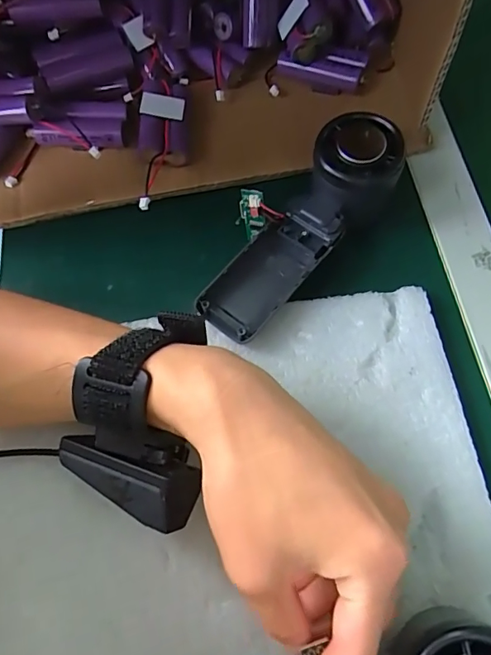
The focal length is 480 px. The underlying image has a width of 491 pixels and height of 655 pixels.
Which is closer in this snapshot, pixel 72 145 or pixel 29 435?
pixel 29 435

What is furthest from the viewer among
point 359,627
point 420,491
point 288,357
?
point 288,357

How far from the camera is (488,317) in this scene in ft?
1.006

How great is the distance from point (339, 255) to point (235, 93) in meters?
0.167

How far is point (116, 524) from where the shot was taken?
254 millimetres

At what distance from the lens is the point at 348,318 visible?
11.76 inches

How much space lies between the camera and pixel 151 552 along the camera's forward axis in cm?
25.0

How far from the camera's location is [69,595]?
0.784ft

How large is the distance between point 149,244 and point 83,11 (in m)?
0.174

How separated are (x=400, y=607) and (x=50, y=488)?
19.1 centimetres

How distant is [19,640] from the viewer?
0.230 meters

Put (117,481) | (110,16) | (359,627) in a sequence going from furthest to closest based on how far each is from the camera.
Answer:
1. (110,16)
2. (117,481)
3. (359,627)

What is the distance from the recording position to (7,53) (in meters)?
0.352

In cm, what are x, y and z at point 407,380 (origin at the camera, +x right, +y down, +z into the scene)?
(9.5, 3.1, 28.0)

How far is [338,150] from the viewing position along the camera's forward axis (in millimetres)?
299

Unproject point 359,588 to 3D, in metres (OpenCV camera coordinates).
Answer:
(0.041, 0.092, 0.170)

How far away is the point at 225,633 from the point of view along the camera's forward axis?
235mm

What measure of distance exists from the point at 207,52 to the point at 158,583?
370 millimetres

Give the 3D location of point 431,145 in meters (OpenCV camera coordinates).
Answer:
(0.138, -0.134, 0.356)

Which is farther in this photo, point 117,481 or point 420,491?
point 420,491

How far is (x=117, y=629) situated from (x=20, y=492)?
8.8 cm

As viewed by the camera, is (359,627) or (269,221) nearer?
(359,627)

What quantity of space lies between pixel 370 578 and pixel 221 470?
6.5cm
